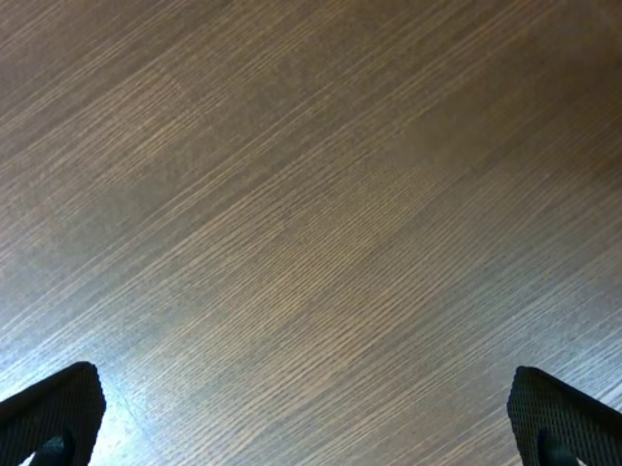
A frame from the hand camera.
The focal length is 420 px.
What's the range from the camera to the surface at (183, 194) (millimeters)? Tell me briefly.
From the viewpoint of this photo, the surface at (183, 194) is 293 millimeters away.
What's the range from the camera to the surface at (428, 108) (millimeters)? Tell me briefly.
From the viewpoint of this photo, the surface at (428, 108) is 288 millimeters away.
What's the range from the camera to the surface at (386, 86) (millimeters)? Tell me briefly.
From the viewpoint of this photo, the surface at (386, 86) is 290 millimeters away.
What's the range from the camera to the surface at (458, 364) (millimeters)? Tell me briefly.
From the viewpoint of this photo, the surface at (458, 364) is 282 millimeters away.
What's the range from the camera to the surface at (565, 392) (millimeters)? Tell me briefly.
From the viewpoint of this photo, the surface at (565, 392) is 77 millimeters away.
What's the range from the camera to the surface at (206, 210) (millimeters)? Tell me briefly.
From the viewpoint of this photo, the surface at (206, 210) is 292 millimeters away.
